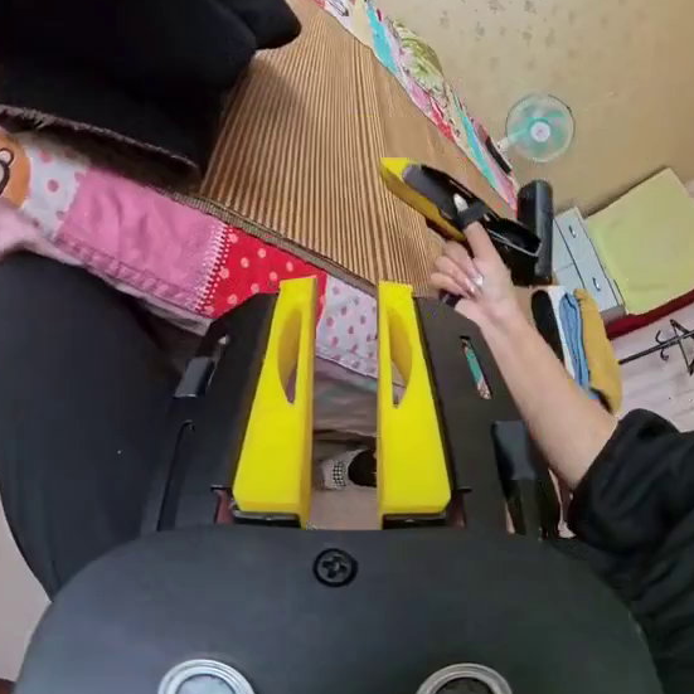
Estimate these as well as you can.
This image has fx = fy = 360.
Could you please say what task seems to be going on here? Someone seems to be working on or around a bed with hand-held grippers, perhaps to handle the dark cloth on it, though the exact task isn't clear.
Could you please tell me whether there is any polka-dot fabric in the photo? Yes, there is polka-dot fabric along the edge of the striped mat.
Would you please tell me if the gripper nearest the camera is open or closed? It is open, with a clear gap between its two yellow jaws.
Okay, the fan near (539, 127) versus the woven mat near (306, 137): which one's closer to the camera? woven mat
